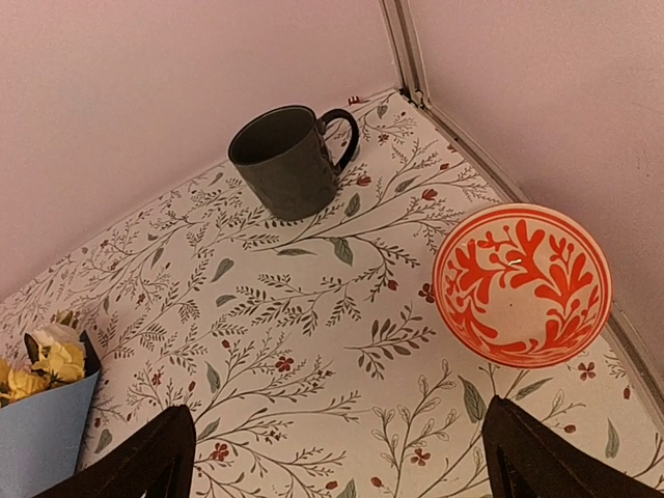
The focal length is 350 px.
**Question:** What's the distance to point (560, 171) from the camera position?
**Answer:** 256 mm.

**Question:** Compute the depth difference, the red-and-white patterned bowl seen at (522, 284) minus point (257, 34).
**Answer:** -166 mm.

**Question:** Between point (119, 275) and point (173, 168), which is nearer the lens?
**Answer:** Point (119, 275).

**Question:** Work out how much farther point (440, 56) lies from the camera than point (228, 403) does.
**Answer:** 117 mm.

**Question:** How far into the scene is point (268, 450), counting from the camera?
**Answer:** 228 mm.

